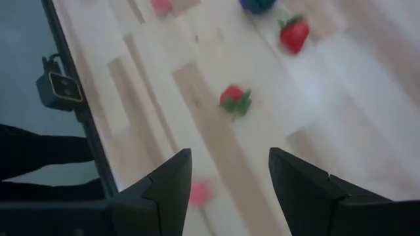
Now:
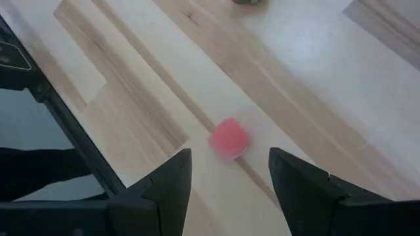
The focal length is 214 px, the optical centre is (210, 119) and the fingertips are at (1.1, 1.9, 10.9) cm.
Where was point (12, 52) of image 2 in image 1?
[73, 86]
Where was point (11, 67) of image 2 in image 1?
[69, 98]
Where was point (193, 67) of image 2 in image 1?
[188, 136]
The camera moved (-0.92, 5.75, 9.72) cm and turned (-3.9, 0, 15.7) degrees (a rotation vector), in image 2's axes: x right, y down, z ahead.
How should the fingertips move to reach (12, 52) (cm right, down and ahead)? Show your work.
Match in image 1: (73, 86)
Lens distortion: small
Without the rotation = (73, 86) rotated by (3.9, 0, -15.7) degrees = (66, 110)
Shift in y = 110 - 52 = 58 px
Pixels from centre = 110 - 119 = -9 px
Depth = (focal length * move down - pixels from centre * move ahead) / shift = (214 * 5.75 - (-9) * 9.72) / 58 = (1230.5 - (-87.48)) / 58 = 1317.98 / 58 = 22.7 cm
Right of the camera: about -21.3 cm
Down from the camera: about -7.3 cm
Offset = (right, down, depth) - fingertips = (-21.3, -7.3, 22.7) - (1.1, 1.9, 10.9) = (-22.4, -9.2, 11.8) cm
Between the fingers? no
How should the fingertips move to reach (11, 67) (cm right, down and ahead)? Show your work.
Match in image 1: (69, 98)
Lens distortion: small
Without the rotation = (69, 98) rotated by (3.9, 0, -15.7) degrees = (66, 123)
Shift in y = 123 - 67 = 56 px
Pixels from centre = 123 - 119 = 4 px
Depth = (focal length * move down - pixels from centre * move ahead) / shift = (214 * 5.75 - 4 * 9.72) / 56 = (1230.5 - 38.88) / 56 = 1191.62 / 56 = 21.3 cm
Right of the camera: about -20.1 cm
Down from the camera: about -5.2 cm
Offset = (right, down, depth) - fingertips = (-20.1, -5.2, 21.3) - (1.1, 1.9, 10.9) = (-21.2, -7.1, 10.4) cm
Between the fingers? no
